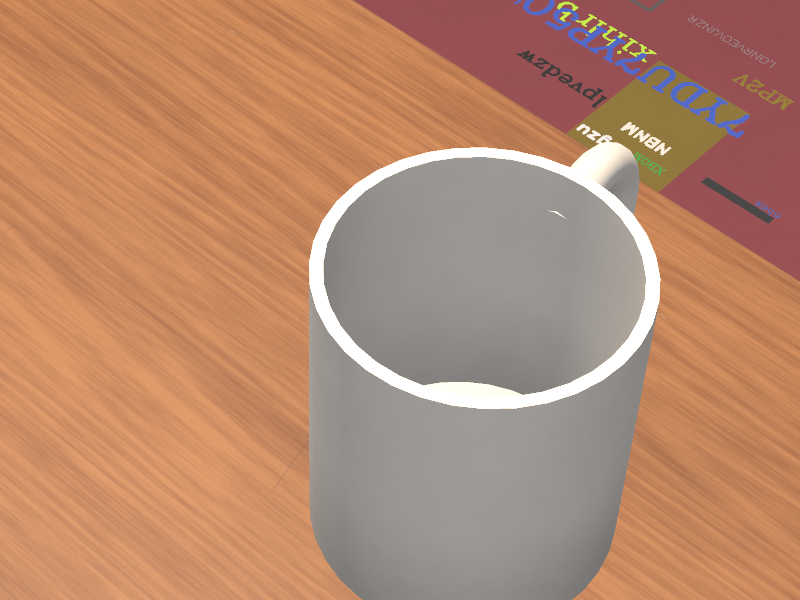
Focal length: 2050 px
The photo places the mug seen at x=478, y=321 at a depth of 19 inches.
Seen from the camera, pixel x=546, y=324 lies at a depth of 19 inches.
Measured from the camera, pixel x=541, y=108 sits behind pixel x=441, y=187 by 42 inches.
The estimated depth of pixel x=623, y=290 from the camera is 18 inches.
The mug seen at x=478, y=321 and pixel x=623, y=290 sit about 2 inches from each other.
